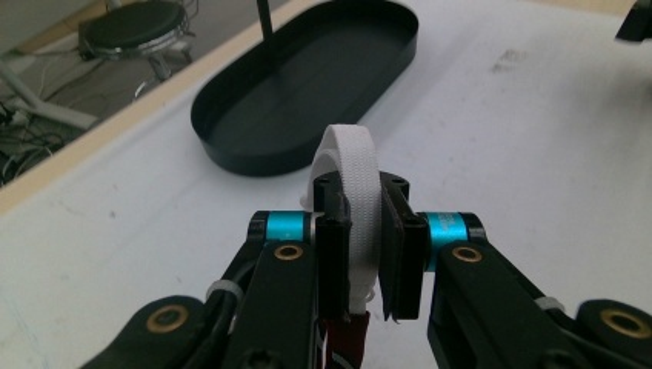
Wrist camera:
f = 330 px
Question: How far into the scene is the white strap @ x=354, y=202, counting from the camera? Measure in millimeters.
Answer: ~95 millimeters

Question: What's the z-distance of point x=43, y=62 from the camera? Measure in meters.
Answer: ~1.830 meters

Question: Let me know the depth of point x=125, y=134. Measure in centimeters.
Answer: ~36.1 centimeters

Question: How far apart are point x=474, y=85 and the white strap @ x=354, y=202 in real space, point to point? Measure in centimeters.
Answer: ~30.8 centimeters

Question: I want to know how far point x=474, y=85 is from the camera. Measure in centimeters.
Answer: ~34.4 centimeters

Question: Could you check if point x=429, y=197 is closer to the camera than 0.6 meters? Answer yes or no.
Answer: Yes

